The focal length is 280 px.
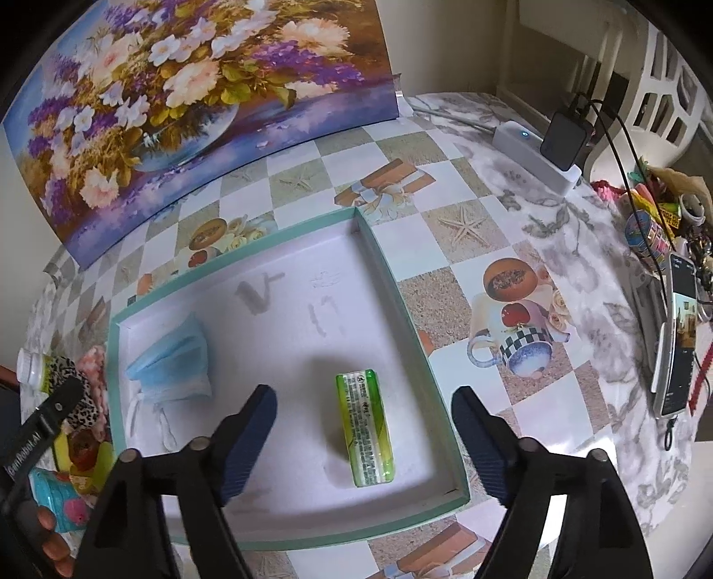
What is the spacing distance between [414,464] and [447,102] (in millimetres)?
465

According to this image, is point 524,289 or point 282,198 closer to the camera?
point 524,289

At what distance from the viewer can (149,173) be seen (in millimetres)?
251

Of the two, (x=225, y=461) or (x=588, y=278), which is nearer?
(x=225, y=461)

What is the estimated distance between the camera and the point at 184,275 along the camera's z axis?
21.1 centimetres

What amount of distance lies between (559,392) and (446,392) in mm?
96

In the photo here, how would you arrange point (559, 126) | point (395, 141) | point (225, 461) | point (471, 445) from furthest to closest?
point (395, 141) → point (559, 126) → point (471, 445) → point (225, 461)

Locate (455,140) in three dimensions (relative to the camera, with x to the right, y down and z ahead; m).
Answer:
(0.115, -0.214, 0.273)

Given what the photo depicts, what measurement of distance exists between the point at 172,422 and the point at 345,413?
0.18 meters

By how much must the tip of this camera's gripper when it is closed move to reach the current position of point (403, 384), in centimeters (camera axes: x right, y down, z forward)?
(2.8, 1.2, 5.4)

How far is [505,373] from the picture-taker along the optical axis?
180 millimetres

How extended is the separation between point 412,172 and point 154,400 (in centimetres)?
33.5

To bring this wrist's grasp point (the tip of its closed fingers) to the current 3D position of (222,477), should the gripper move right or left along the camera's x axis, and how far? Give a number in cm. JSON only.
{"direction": "left", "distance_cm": 3.9}

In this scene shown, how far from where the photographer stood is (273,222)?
251mm

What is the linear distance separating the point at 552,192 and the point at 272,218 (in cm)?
31.2

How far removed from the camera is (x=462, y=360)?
0.616 ft

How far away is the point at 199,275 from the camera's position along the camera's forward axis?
0.713ft

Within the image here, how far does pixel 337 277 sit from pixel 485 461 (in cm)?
17.6

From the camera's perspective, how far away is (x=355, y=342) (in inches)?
7.81

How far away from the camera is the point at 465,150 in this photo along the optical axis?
0.870ft

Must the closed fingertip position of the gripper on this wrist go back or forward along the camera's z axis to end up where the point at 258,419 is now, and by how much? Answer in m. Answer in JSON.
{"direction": "back", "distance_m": 0.043}

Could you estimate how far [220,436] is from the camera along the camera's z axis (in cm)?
7.0

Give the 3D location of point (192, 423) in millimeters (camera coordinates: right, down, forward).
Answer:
(-145, 94, 188)

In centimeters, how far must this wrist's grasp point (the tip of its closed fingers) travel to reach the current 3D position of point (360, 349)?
6.7

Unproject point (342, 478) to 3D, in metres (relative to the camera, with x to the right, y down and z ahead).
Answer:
(-0.013, 0.114, 0.165)

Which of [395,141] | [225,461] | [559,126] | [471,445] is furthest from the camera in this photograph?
[395,141]

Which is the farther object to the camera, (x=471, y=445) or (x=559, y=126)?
(x=559, y=126)
